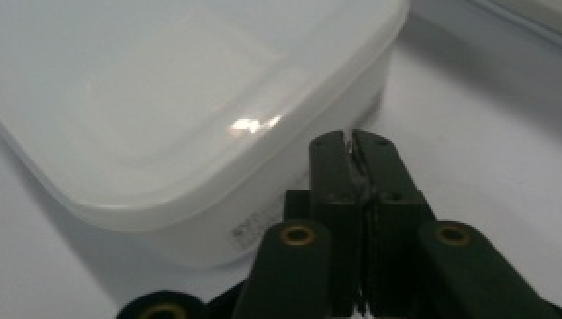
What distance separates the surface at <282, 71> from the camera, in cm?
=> It's about 10.6 centimeters away.
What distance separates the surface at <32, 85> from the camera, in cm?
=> It's about 11.8 centimeters away.
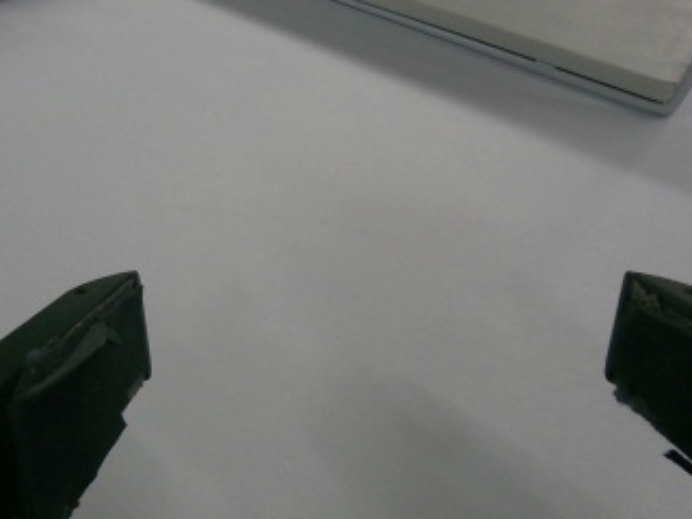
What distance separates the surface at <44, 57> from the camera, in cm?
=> It's about 25.8 centimeters away.
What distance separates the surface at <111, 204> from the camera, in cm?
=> It's about 19.1 centimeters away.
